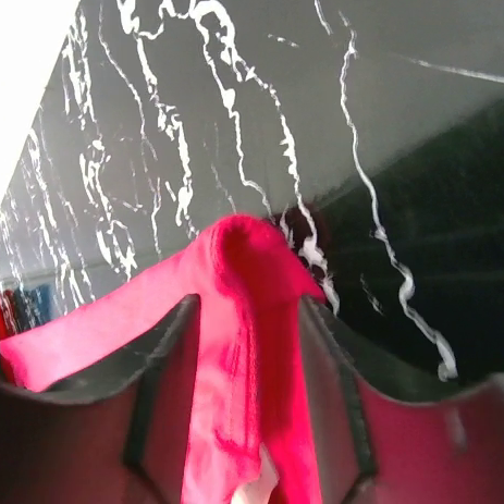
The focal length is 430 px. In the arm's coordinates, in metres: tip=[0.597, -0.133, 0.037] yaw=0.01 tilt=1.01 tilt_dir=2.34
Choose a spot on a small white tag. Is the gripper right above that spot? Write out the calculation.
Small white tag: at (255, 488)
Spot straight below the gripper: (248, 302)
Error right in the image ≈ 0.000 m
Error up in the image ≈ -0.078 m
Image right, in the arm's axes = (cos(yaw), sin(yaw)) = (cos(0.01), sin(0.01)) = (1.000, 0.010)
Image up, in the arm's axes = (-sin(yaw), cos(yaw)) = (-0.010, 1.000)
Move = error right × image right + error up × image up = 0.000 × (1.000, 0.010) + (-0.078) × (-0.010, 1.000) = (0.001, -0.078) m
Target = tip + move = (0.597, -0.133) + (0.001, -0.078) = (0.598, -0.211) m
Distance to move = √(0.001² + (-0.078)²) = 0.078 m
Lined up (within 0.02 m)? 0.078 ≥ 0.02, so no
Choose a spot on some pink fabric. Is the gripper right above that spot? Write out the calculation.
Pink fabric: at (245, 274)
Spot straight below the gripper: (248, 302)
Error right in the image ≈ -0.004 m
Error up in the image ≈ 0.009 m
Image right, in the arm's axes = (cos(yaw), sin(yaw)) = (cos(0.01), sin(0.01)) = (1.000, 0.010)
Image up, in the arm's axes = (-sin(yaw), cos(yaw)) = (-0.010, 1.000)
Move = error right × image right + error up × image up = -0.004 × (1.000, 0.010) + 0.009 × (-0.010, 1.000) = (-0.004, 0.009) m
Target = tip + move = (0.597, -0.133) + (-0.004, 0.009) = (0.593, -0.124) m
Distance to move = √((-0.004)² + 0.009²) = 0.010 m
Lined up (within 0.02 m)? 0.010 < 0.02, so yes
